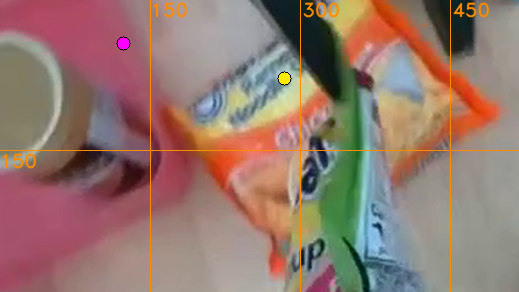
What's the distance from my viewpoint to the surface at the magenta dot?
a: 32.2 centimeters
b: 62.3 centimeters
a
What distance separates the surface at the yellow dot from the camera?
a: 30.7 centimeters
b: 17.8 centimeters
a
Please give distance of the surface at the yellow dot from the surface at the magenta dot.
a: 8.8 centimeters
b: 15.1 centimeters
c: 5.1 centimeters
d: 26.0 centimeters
a
